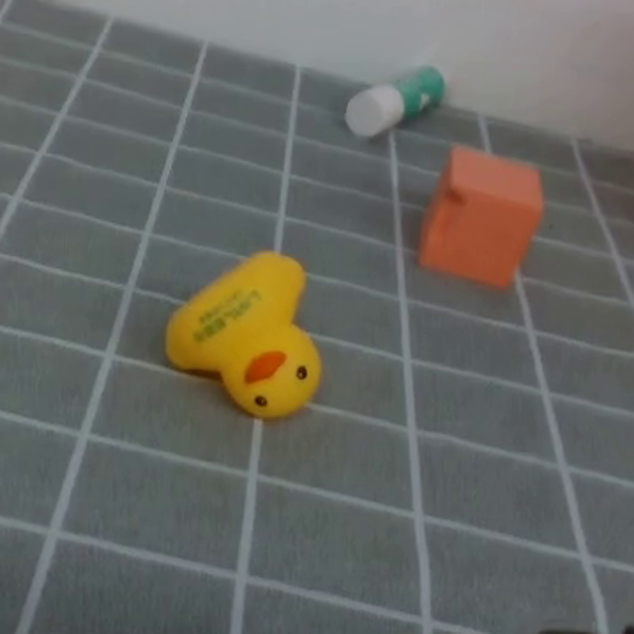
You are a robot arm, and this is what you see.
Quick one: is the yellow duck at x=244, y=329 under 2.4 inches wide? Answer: yes
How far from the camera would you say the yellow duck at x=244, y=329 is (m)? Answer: about 0.297 meters
